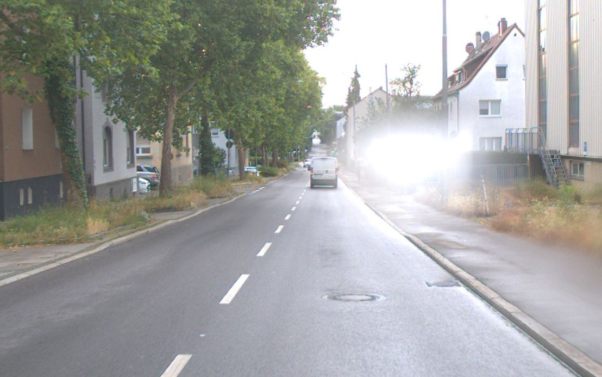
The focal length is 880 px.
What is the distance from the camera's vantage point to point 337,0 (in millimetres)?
52493

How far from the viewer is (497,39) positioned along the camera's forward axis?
72379mm

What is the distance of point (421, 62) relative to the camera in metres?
70.5

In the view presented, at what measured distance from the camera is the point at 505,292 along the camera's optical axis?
10.7 meters

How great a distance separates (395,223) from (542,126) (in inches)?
766

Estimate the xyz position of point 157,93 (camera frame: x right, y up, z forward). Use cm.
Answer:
(-615, 387, 3803)

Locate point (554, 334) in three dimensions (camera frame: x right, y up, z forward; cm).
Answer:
(235, -129, 805)

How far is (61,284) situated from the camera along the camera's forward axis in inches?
500

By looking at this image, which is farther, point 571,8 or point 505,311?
point 571,8

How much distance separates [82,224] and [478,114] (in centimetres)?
5342

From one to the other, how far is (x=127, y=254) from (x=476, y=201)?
556 inches

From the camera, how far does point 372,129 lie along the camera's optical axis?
77793mm

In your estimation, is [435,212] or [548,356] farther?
[435,212]

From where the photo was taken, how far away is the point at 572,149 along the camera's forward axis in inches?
1612

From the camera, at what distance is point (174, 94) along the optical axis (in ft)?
120

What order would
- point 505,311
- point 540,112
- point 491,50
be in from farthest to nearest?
point 491,50
point 540,112
point 505,311

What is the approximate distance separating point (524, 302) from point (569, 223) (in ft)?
28.2

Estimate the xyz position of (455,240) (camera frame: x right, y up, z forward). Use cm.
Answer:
(326, -105, 1843)

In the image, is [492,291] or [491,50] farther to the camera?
[491,50]

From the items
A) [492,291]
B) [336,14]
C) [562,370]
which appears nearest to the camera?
[562,370]

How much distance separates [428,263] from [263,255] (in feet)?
10.4

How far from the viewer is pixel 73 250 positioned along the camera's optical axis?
1737cm

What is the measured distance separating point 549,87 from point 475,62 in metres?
27.5
